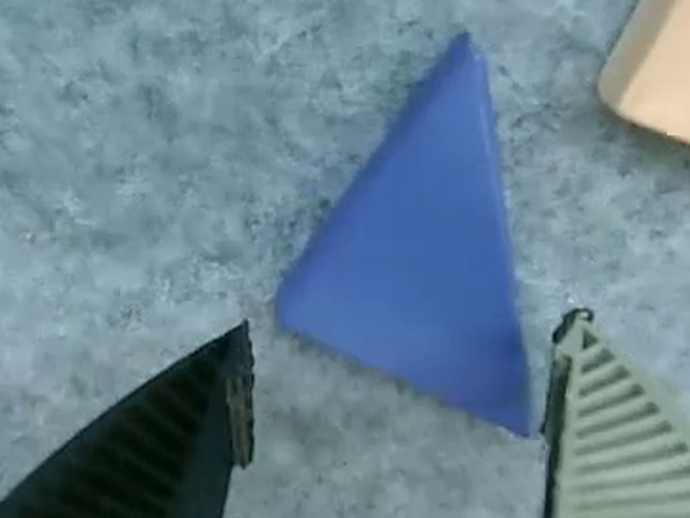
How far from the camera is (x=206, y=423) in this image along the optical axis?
108 millimetres

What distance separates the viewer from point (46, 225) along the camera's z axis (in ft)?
0.397

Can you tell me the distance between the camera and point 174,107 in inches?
4.41

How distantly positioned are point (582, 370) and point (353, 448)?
0.166 feet

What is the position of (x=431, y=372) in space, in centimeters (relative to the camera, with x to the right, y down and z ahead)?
(1.3, 1.7, 13.0)

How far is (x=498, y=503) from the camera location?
15.7 centimetres

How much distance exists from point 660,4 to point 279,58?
0.152 feet

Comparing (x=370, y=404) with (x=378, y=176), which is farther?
(x=370, y=404)

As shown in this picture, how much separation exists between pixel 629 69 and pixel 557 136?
0.047 feet

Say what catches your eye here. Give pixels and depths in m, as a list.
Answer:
- blue triangle [426,248]: 0.118 m

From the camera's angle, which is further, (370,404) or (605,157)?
(370,404)

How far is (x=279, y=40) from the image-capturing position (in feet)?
0.356

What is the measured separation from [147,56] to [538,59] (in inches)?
1.98

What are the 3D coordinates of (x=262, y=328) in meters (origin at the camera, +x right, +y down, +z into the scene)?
(-0.013, 0.011, 0.134)

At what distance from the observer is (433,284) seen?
12.1 centimetres

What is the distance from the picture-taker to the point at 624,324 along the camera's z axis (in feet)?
0.447

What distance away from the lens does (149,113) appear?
11.2 centimetres
